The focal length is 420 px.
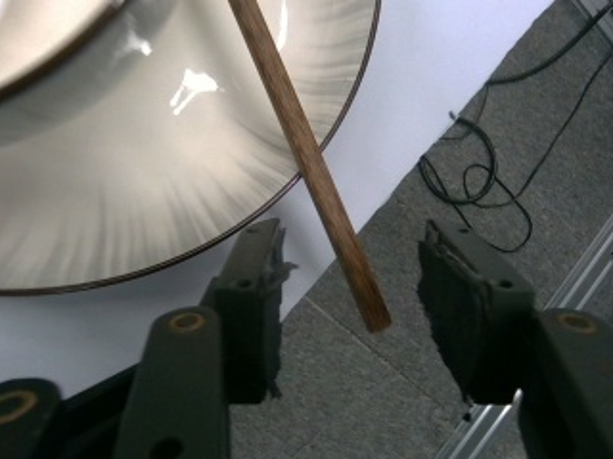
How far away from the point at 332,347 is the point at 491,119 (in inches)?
23.53

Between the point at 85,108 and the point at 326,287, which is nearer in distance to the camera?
the point at 85,108

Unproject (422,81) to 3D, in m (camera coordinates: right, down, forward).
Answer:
(0.044, -0.056, 0.156)

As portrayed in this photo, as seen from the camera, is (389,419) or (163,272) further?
(389,419)

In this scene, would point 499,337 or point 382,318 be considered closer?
point 499,337

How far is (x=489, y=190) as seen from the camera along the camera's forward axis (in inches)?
35.67

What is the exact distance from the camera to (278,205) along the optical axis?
145mm

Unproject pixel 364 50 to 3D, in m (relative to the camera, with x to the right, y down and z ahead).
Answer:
(0.017, -0.051, 0.119)

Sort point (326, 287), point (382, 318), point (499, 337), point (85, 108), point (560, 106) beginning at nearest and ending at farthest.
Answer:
point (499, 337)
point (382, 318)
point (85, 108)
point (326, 287)
point (560, 106)

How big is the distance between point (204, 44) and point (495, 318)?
11.4cm

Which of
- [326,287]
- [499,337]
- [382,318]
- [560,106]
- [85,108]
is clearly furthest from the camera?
[560,106]

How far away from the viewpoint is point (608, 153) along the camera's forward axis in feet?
3.203

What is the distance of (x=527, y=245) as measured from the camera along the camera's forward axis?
93.6 cm

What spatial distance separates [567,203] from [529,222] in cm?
11.6

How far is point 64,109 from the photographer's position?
0.401 ft

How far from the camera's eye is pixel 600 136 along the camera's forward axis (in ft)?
3.174

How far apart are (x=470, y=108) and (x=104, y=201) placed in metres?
0.904

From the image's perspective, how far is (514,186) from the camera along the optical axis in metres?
0.920

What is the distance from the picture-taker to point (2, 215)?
0.113 meters

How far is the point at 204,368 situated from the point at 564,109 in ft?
3.648

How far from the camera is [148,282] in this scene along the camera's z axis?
0.137 meters

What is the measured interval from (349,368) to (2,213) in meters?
0.814

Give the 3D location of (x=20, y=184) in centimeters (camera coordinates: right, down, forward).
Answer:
(-8.0, -1.3, 11.7)
